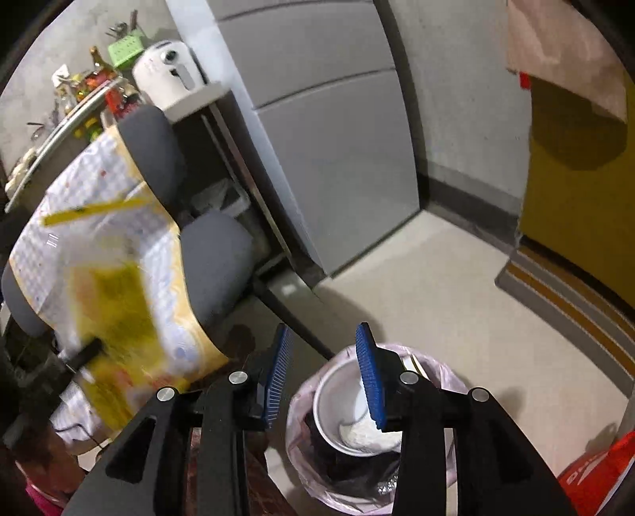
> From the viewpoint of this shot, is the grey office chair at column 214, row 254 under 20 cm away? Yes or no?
No.
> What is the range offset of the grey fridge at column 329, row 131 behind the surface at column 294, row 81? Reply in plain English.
Roughly 12.4 cm.
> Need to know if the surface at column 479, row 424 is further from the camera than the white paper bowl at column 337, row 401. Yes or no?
No.
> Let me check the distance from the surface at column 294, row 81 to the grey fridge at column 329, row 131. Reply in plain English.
About 17.5 cm.
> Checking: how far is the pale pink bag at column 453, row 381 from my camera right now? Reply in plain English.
29.2 cm from the camera.
